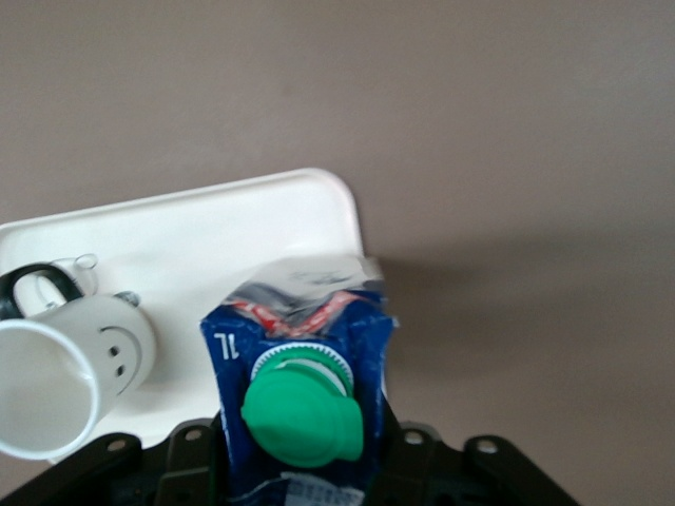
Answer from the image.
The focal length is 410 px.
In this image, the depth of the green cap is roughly 10.1 cm.
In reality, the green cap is 2.9 cm wide.
